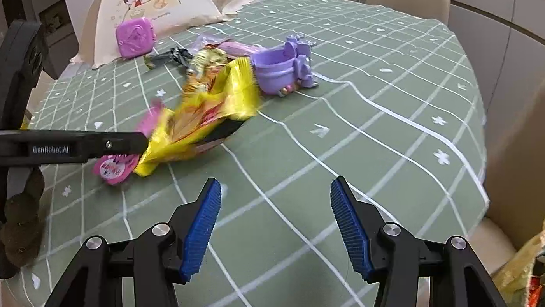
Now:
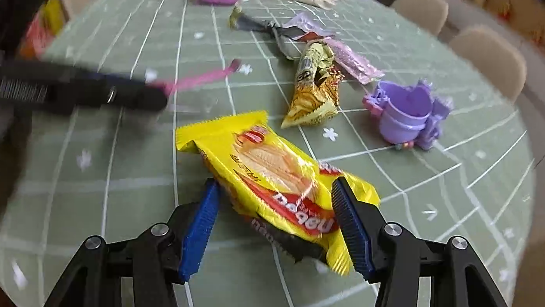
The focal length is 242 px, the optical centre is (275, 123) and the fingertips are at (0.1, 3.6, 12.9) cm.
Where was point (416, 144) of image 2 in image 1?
[300, 86]
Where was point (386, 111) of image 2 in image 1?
[257, 71]
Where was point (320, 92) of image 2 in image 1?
[200, 82]
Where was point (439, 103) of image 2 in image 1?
[302, 45]
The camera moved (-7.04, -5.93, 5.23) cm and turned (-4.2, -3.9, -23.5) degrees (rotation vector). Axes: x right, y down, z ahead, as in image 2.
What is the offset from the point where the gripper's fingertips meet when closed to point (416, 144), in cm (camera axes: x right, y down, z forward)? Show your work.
In image 1: (300, 86)
Lens distortion: too large to triangulate
Depth: about 20.2 cm
Right of the camera: about 13.5 cm
Down from the camera: about 2.0 cm
From the fingertips = (right, down, depth) - fingertips = (13.5, 2.0, 20.2) - (0.1, 3.6, 12.9) = (13.4, -1.6, 7.3) cm
If I closed now, would that point be between the fingertips? no
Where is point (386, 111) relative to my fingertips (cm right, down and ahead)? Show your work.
In image 1: (257, 71)
Lens distortion: too large to triangulate
Depth: about 18.5 cm
Right of the camera: about 9.2 cm
Down from the camera: about -1.0 cm
From the fingertips = (right, down, depth) - fingertips = (9.2, -1.0, 18.5) - (0.1, 3.6, 12.9) = (9.1, -4.6, 5.6) cm
If I closed now, would that point be between the fingertips? no
